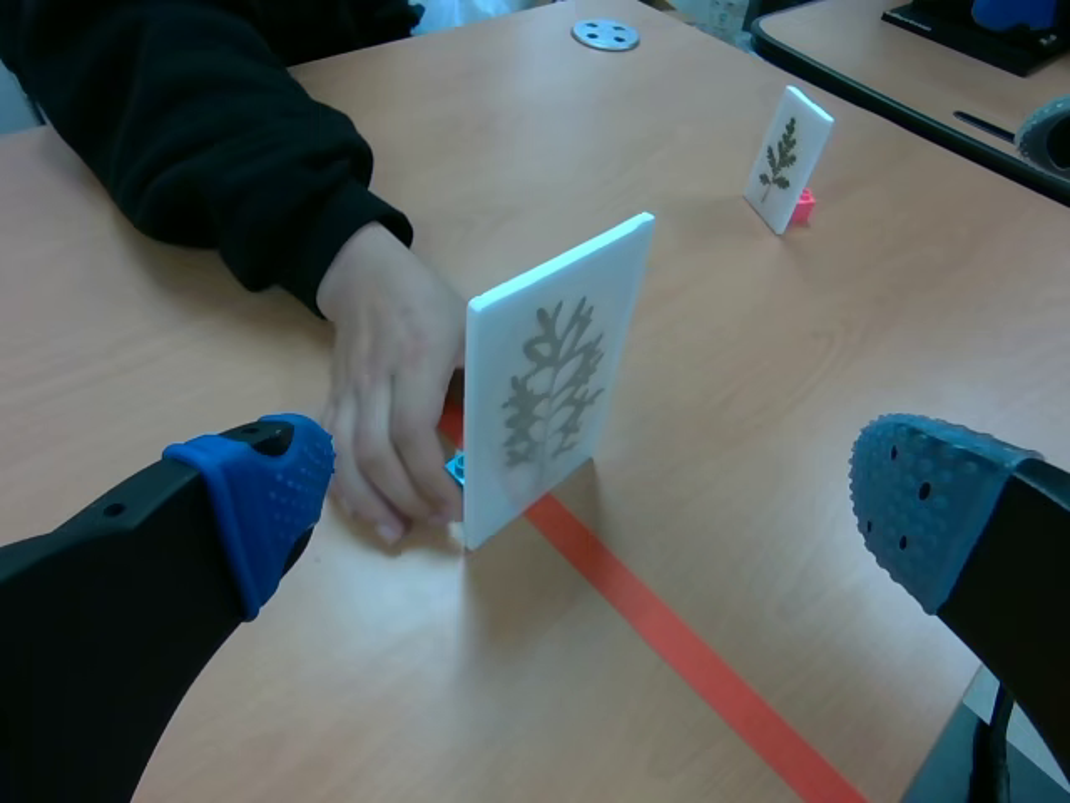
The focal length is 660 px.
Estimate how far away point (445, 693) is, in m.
0.27
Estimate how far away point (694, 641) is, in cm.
29.4
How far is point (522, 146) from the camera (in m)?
0.51
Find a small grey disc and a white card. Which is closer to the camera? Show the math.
Small grey disc: at (604, 34), depth ≈ 67.1 cm
White card: at (799, 129), depth ≈ 45.8 cm
Compare the depths: 45.8 < 67.1
Closer to the camera: white card
